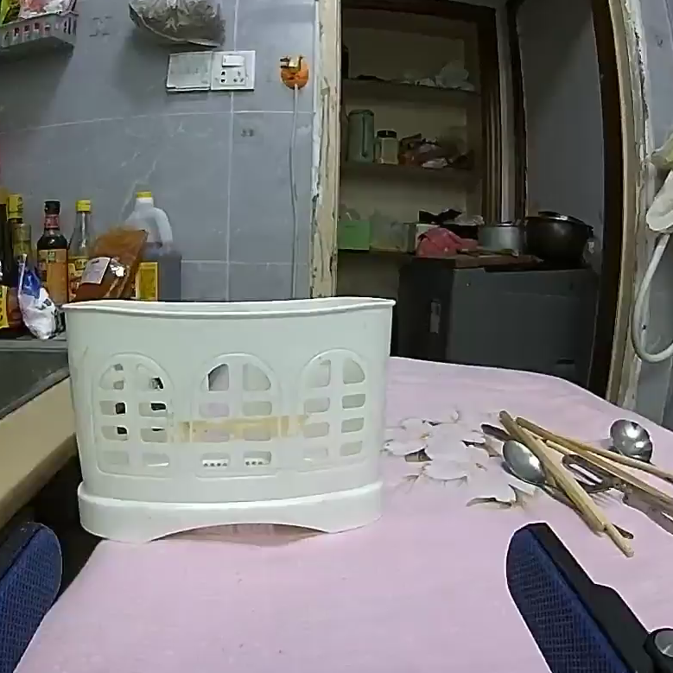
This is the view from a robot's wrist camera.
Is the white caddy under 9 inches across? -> Yep.
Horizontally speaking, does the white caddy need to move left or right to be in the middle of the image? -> right
